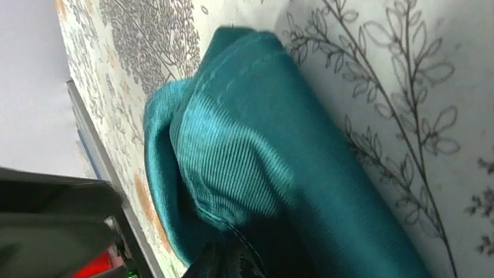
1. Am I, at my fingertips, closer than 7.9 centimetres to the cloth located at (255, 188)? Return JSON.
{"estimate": true}
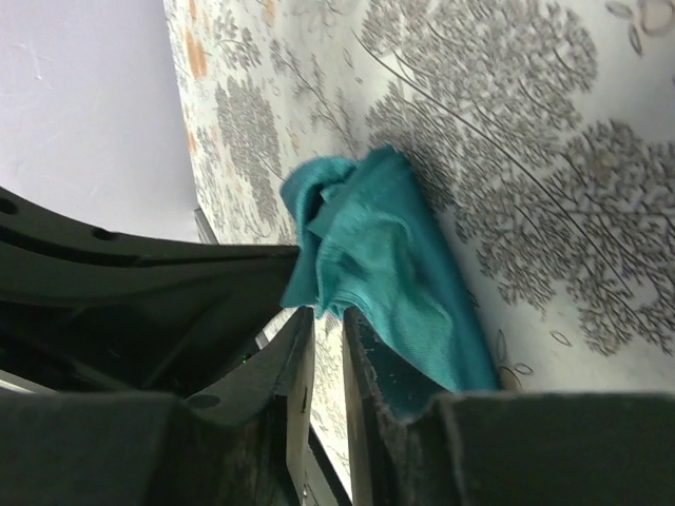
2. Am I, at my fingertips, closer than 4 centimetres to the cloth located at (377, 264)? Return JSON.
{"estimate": true}
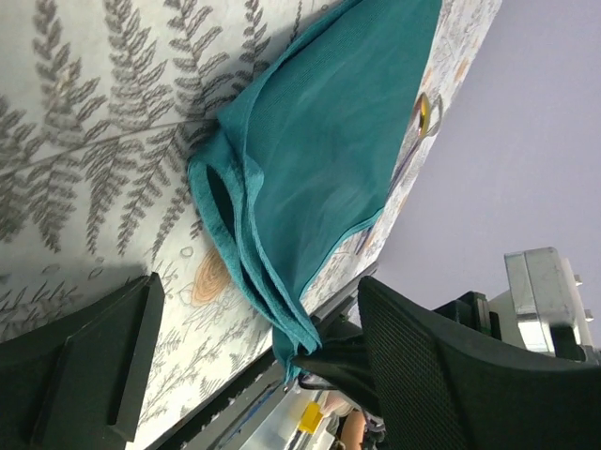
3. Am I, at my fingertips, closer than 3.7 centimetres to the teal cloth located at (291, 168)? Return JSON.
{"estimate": false}
